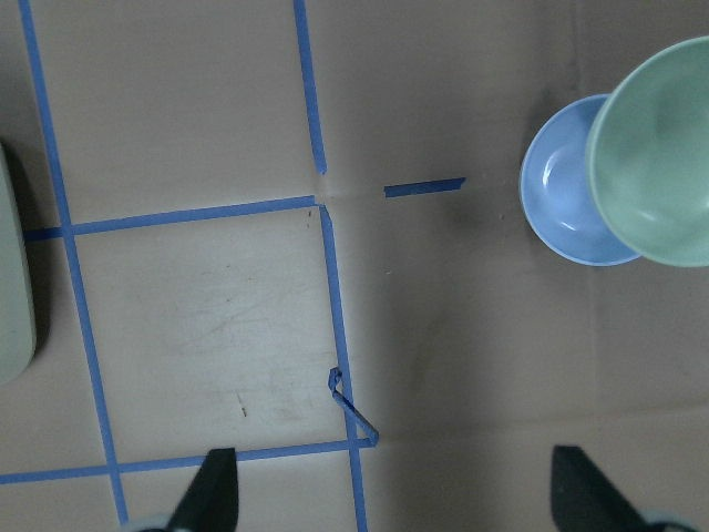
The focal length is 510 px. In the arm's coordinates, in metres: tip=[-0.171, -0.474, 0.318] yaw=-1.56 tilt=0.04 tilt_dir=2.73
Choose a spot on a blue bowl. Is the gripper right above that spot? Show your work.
Blue bowl: at (562, 215)
Going straight down, the gripper lands at: (376, 281)
Gap right in the picture ≈ 0.167 m
Gap up in the picture ≈ 0.059 m
Picture right, in the arm's axes = (cos(yaw), sin(yaw)) = (cos(-1.56), sin(-1.56)) = (0.011, -1.000)
Picture up, in the arm's axes = (-sin(yaw), cos(yaw)) = (1.000, 0.011)
Move = gap right · picture right + gap up · picture up = 0.167 · (0.011, -1.000) + 0.059 · (1.000, 0.011) = (0.061, -0.166) m
Target = tip + move = (-0.171, -0.474) + (0.061, -0.166) = (-0.110, -0.640) m
Length of the move = √(0.061² + (-0.166)²) = 0.177 m
Lined up (within 0.02 m)? 0.177 ≥ 0.02, so no
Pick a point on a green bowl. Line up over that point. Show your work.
Green bowl: at (648, 137)
Going straight down, the gripper lands at: (376, 281)
Gap right in the picture ≈ 0.196 m
Gap up in the picture ≈ 0.118 m
Picture right, in the arm's axes = (cos(yaw), sin(yaw)) = (cos(-1.56), sin(-1.56)) = (0.011, -1.000)
Picture up, in the arm's axes = (-sin(yaw), cos(yaw)) = (1.000, 0.011)
Move = gap right · picture right + gap up · picture up = 0.196 · (0.011, -1.000) + 0.118 · (1.000, 0.011) = (0.120, -0.195) m
Target = tip + move = (-0.171, -0.474) + (0.120, -0.195) = (-0.051, -0.669) m
Length of the move = √(0.120² + (-0.195)²) = 0.229 m
Lined up already (within 0.02 m)? 0.229 ≥ 0.02, so no
